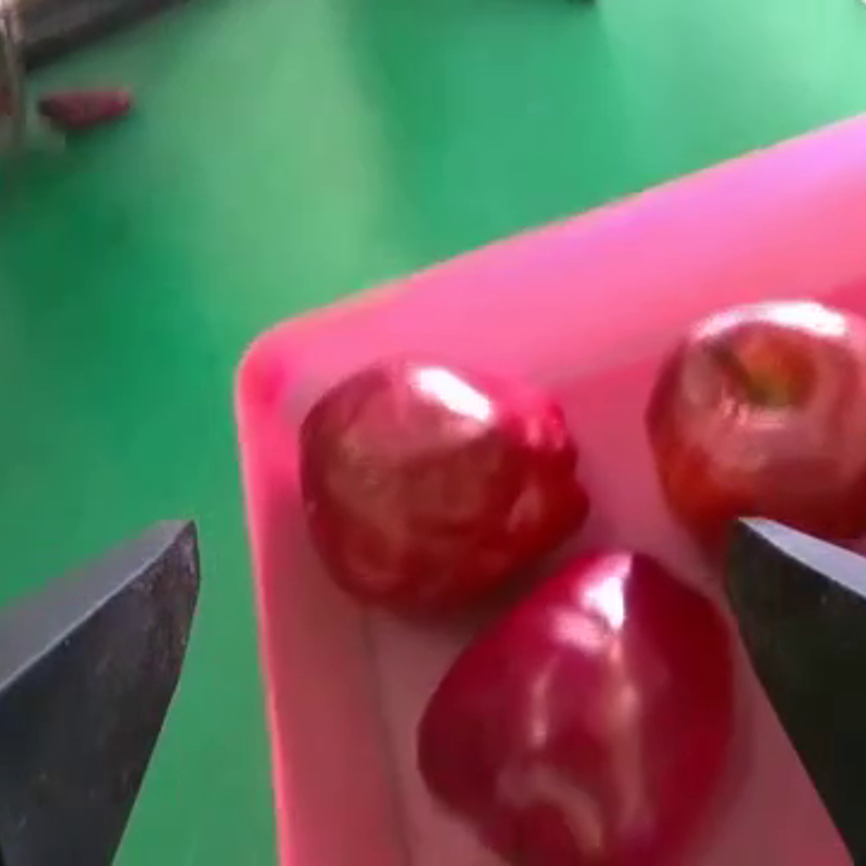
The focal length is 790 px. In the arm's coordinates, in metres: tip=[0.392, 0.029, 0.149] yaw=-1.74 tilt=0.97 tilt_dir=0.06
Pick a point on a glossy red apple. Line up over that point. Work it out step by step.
Glossy red apple: at (573, 734)
Going straight down, the gripper lands at: (579, 716)
Offset right in the image ≈ -0.001 m
Offset up in the image ≈ -0.003 m
Image right, in the arm's axes = (cos(yaw), sin(yaw)) = (cos(-1.74), sin(-1.74)) = (-0.168, -0.986)
Image up, in the arm's axes = (-sin(yaw), cos(yaw)) = (0.986, -0.168)
Move = offset right * image right + offset up * image up = -0.001 * (-0.168, -0.986) + (-0.003) * (0.986, -0.168) = (-0.003, 0.001) m
Target = tip + move = (0.392, 0.029) + (-0.003, 0.001) = (0.389, 0.030) m
Distance to move = sqrt((-0.003)^2 + 0.001^2) = 0.003 m
Lined up to begin with (within 0.02 m)? 0.003 < 0.02, so yes
